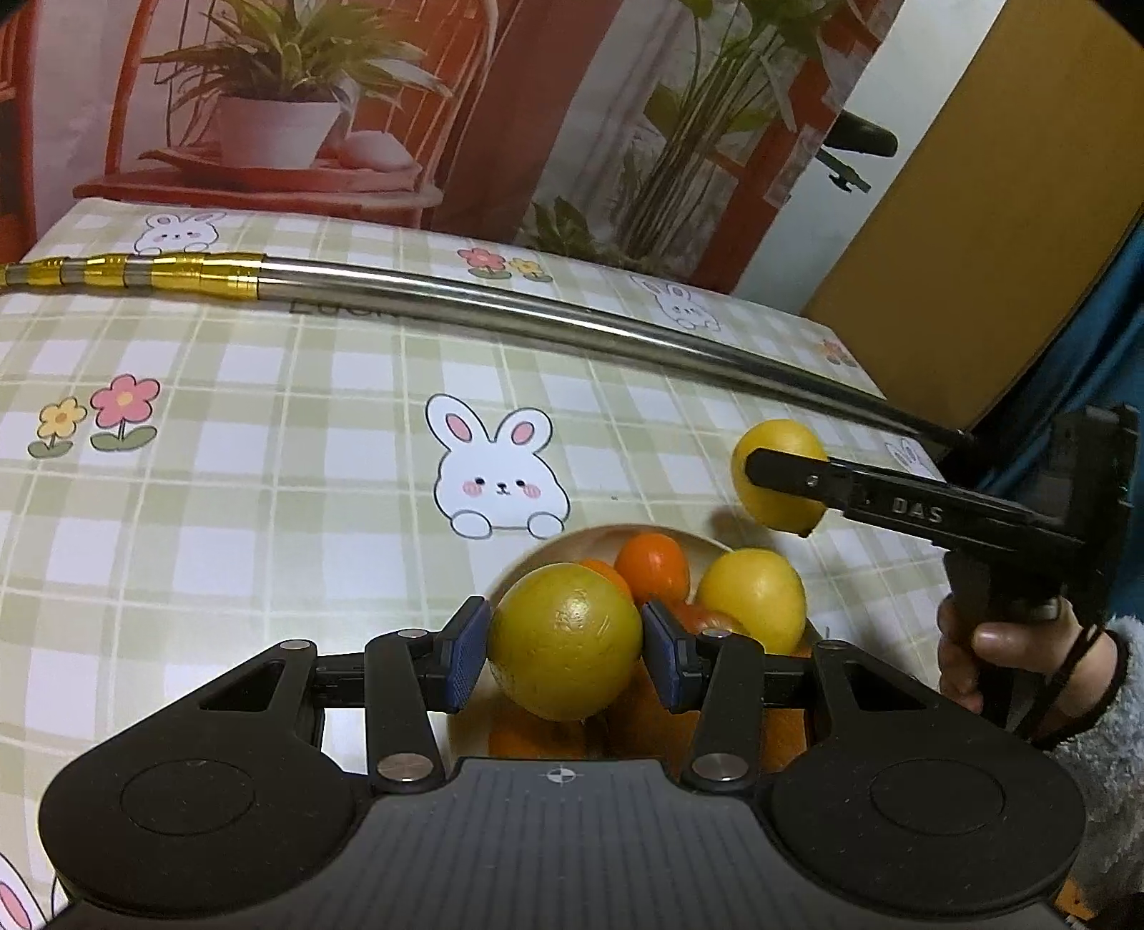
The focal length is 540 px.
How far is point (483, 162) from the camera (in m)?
0.539
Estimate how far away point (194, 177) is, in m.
0.412
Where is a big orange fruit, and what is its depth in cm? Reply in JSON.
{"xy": [653, 566], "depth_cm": 22.3}
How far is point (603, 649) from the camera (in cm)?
13.1
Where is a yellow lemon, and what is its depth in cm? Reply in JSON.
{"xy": [565, 634], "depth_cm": 13.0}
